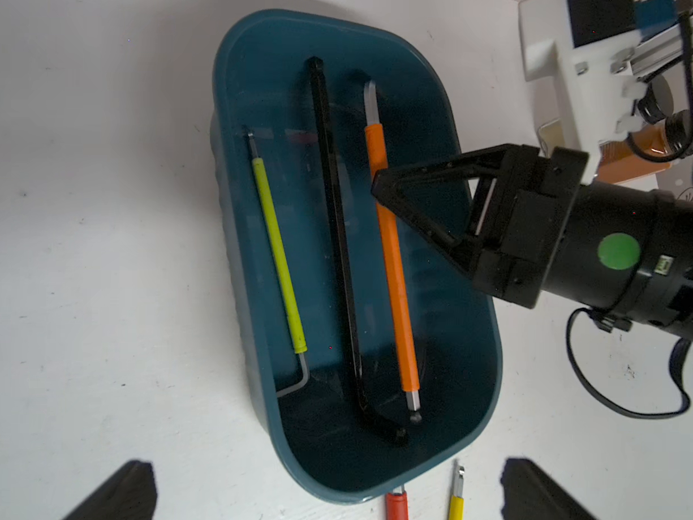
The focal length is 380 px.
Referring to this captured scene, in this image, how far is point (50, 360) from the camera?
183mm

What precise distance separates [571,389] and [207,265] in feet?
1.246

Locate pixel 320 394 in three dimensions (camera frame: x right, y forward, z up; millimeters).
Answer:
(-18, 254, -84)

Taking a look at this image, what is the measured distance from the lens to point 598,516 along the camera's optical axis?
393 millimetres

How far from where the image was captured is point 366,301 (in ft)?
0.929

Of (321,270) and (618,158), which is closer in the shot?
(321,270)

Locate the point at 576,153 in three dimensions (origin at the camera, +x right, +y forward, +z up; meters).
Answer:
(0.095, 0.161, 0.041)

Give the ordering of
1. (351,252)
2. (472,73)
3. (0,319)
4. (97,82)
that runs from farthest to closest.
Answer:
(472,73) → (351,252) → (97,82) → (0,319)

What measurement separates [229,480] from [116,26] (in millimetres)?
262

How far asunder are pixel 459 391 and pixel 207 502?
0.170 metres

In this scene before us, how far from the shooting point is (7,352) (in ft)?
0.575

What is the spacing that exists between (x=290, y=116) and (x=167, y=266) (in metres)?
0.131

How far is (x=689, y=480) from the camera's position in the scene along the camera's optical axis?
0.501 m

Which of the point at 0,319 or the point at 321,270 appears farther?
the point at 321,270

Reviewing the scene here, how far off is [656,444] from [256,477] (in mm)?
499

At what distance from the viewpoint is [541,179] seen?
16.5 cm

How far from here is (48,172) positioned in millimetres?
195

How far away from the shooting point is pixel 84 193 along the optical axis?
0.202 meters

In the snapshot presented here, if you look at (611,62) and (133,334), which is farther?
(133,334)

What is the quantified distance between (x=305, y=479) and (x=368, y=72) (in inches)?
9.36

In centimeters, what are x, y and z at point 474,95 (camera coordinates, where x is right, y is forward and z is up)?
(13.0, 39.6, 15.8)

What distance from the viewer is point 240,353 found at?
232 millimetres

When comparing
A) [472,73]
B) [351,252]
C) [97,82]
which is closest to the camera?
[97,82]
